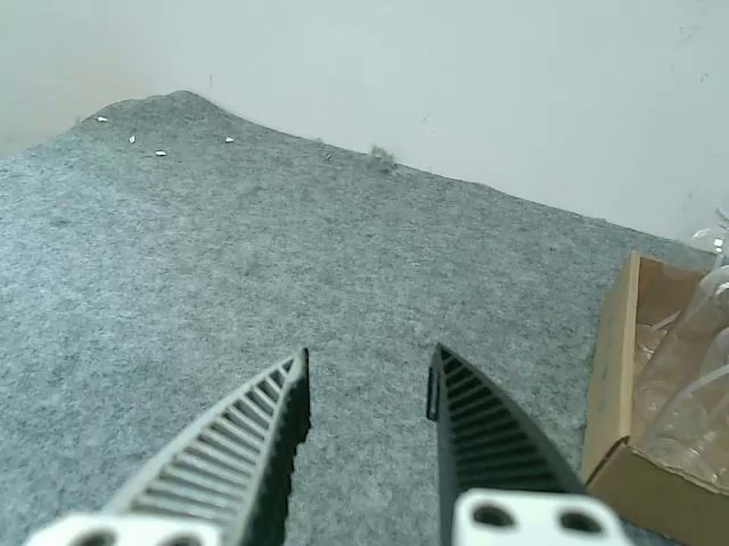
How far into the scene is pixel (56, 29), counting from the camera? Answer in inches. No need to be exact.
Estimated at 25 inches.

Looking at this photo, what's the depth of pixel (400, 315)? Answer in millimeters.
Roughly 353 millimeters from the viewpoint.

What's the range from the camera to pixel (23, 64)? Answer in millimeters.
Approximately 710 millimeters.

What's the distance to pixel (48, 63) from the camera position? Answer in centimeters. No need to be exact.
Close to 69 centimeters.

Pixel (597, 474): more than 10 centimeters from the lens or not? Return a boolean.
true

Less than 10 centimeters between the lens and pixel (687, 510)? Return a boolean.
false

